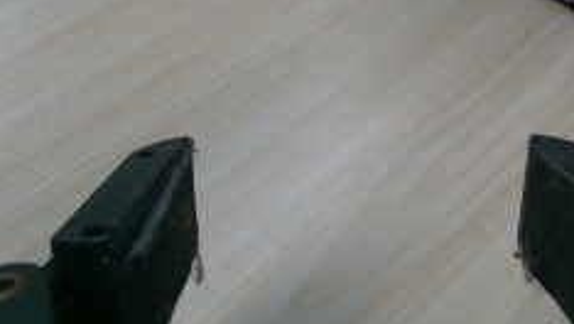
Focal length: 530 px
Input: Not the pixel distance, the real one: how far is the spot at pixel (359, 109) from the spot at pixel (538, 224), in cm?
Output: Roughly 8.9cm
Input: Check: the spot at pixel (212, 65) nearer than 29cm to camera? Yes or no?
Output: Yes
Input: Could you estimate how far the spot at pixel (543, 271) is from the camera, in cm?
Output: Roughly 9.2cm
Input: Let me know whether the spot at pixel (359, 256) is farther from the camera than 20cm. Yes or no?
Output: No
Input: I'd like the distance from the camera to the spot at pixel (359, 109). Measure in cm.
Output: Roughly 17.4cm
